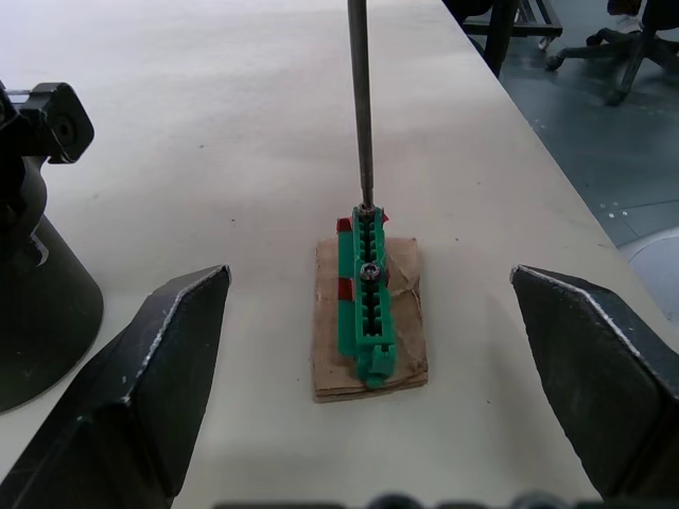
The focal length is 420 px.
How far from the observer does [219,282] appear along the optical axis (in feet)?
0.31

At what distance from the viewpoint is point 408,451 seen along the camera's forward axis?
88mm

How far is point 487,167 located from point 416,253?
0.06 meters

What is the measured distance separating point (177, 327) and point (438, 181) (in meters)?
0.10

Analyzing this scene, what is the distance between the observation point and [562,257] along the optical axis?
0.12 meters

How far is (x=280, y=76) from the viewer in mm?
205

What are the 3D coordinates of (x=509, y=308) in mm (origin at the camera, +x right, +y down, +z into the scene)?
(47, 15, 111)

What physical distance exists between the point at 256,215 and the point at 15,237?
68mm

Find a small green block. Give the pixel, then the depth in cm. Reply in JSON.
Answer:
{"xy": [366, 297], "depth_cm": 9.9}

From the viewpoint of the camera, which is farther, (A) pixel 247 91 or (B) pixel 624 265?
(A) pixel 247 91

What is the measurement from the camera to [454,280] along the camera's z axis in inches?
4.61

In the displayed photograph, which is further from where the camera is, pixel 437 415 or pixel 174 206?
pixel 174 206

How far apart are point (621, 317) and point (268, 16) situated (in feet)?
0.88

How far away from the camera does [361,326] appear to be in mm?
92

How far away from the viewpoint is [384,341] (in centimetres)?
8.9

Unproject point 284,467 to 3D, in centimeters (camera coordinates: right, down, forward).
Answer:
(-1.1, 4.5, 8.7)

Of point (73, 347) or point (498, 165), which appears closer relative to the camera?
point (73, 347)

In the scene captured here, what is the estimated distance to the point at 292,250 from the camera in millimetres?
128
